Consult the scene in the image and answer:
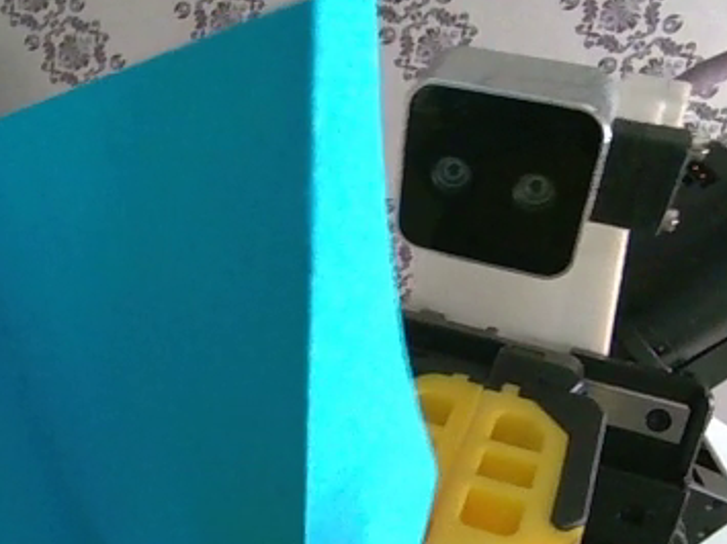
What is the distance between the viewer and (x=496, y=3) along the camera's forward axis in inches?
26.19

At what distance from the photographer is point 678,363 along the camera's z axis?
0.861 feet

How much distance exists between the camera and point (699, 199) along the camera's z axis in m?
0.249

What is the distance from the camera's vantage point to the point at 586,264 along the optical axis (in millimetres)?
194

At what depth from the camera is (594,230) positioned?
18.8 cm

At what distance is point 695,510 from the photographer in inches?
11.96

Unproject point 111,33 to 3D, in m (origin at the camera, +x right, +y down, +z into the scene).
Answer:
(-0.223, -0.210, 0.718)

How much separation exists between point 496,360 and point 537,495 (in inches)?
1.57

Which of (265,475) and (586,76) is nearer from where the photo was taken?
(265,475)

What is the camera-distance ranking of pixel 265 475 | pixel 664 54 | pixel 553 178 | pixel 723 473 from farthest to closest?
pixel 664 54, pixel 723 473, pixel 553 178, pixel 265 475

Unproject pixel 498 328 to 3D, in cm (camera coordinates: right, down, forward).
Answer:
(3.4, 1.5, 20.8)

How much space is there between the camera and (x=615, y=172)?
0.176 meters

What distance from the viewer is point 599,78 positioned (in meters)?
0.176

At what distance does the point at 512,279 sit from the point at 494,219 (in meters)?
0.026

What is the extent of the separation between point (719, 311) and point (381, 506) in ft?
0.594

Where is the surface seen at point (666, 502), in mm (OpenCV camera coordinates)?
(72, 55, 191)

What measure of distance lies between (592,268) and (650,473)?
52mm

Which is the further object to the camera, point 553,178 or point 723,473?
point 723,473

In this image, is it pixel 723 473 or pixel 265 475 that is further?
pixel 723 473

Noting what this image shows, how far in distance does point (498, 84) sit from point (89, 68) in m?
0.638

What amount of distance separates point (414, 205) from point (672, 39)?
0.548 metres

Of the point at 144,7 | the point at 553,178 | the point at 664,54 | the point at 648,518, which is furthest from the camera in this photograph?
the point at 144,7

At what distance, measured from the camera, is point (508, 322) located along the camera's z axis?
0.206 metres
